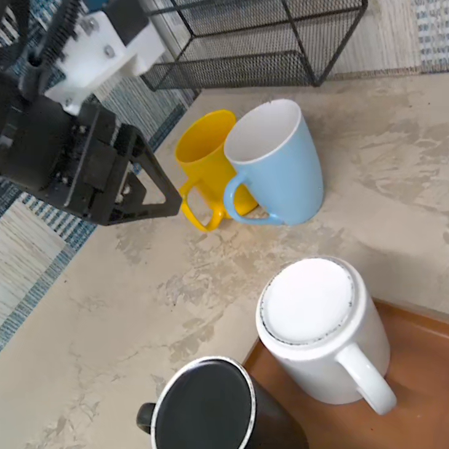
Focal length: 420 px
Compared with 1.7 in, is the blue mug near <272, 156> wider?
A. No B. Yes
B. Yes

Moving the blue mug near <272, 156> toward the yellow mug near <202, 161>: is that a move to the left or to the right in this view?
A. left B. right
A. left

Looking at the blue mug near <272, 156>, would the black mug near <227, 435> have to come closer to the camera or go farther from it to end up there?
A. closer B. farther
B. farther

